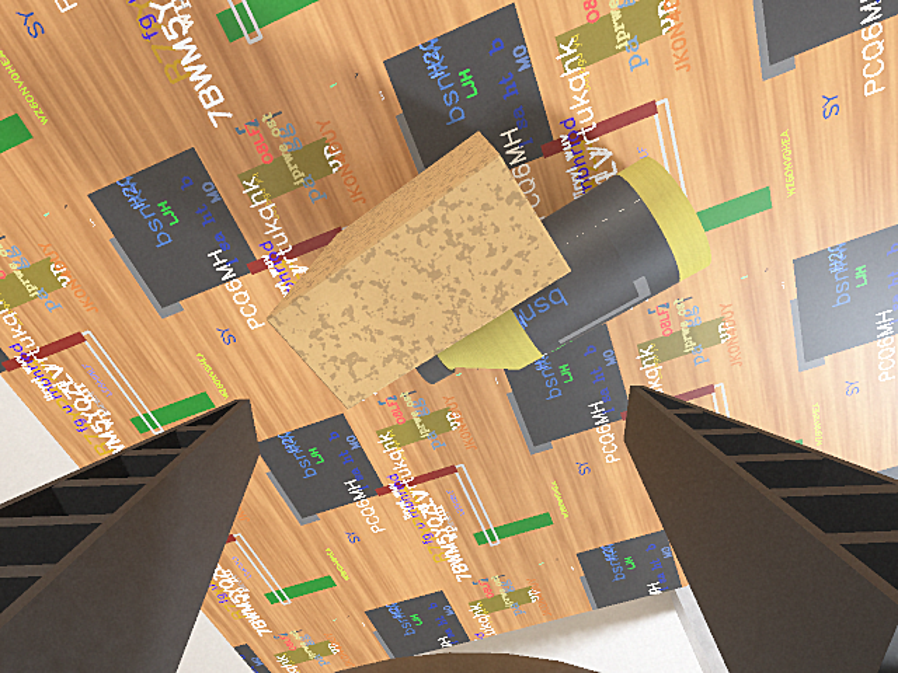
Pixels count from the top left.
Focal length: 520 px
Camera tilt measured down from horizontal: 65°
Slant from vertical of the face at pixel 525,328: 88°
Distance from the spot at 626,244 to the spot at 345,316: 0.13 m
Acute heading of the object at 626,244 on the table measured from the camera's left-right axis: 33°
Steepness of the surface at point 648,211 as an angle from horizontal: 33°
